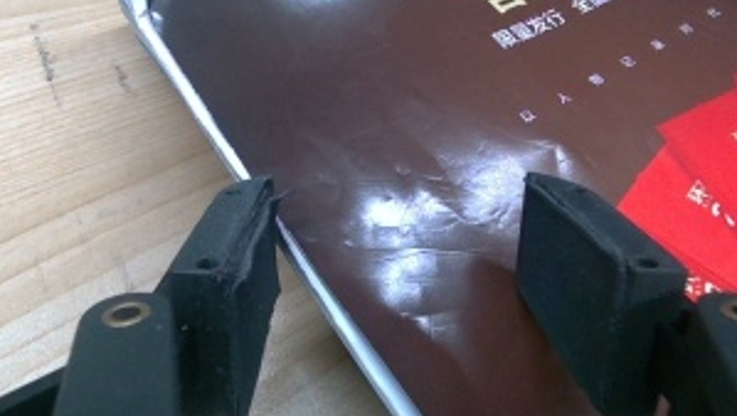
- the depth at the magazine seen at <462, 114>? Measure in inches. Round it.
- roughly 5 inches
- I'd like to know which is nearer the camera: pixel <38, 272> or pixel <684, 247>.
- pixel <684, 247>
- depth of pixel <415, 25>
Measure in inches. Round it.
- roughly 6 inches
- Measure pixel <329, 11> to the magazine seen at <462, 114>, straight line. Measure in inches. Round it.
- roughly 2 inches
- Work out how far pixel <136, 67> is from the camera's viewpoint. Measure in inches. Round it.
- roughly 7 inches
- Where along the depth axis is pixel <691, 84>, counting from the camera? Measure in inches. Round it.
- roughly 5 inches
